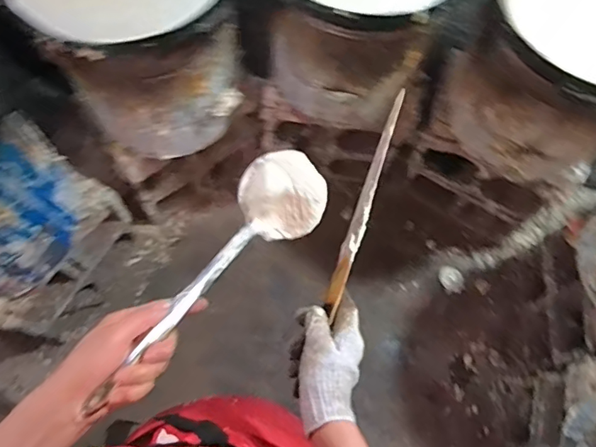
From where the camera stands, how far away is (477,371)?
1.629m

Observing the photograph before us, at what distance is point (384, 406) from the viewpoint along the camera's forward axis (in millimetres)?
1620

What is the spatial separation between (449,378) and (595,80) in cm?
107.0

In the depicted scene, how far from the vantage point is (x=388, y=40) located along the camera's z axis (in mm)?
953

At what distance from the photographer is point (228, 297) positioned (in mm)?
1613

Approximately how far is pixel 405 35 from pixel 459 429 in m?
1.211

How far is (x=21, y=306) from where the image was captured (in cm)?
112.5

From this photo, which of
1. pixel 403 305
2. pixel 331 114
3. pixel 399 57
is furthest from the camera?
pixel 403 305

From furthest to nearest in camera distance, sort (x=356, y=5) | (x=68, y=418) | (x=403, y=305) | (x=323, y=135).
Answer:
(x=403, y=305) > (x=323, y=135) > (x=356, y=5) > (x=68, y=418)

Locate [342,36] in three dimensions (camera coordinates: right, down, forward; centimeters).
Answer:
(8.3, -34.9, 93.9)

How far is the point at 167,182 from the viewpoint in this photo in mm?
1541

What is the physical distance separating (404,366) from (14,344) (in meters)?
1.235

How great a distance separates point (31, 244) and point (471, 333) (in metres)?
1.333

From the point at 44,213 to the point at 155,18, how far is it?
449 mm

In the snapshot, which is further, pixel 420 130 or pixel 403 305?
pixel 403 305

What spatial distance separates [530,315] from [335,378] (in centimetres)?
138.6

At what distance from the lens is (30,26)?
0.819m

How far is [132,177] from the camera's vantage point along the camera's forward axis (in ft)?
4.232

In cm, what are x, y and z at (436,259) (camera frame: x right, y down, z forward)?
(47.3, 12.1, 172.7)

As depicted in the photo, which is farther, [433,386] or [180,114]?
[433,386]

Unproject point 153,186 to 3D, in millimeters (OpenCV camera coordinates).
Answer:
(-438, -113, 1520)

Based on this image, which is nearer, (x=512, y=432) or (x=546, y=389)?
(x=546, y=389)

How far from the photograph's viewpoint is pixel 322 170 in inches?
64.74
